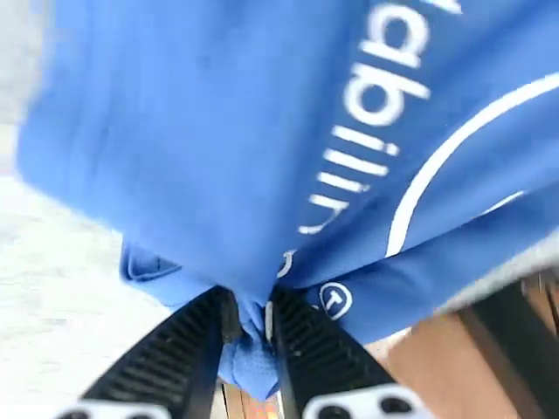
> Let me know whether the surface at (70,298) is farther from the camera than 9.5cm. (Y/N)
Y
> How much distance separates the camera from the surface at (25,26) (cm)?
9.9cm
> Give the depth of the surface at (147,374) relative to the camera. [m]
0.083m
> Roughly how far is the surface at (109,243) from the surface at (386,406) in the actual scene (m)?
0.127m
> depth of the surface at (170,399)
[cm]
7.7cm
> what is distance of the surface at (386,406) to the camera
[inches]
2.9in
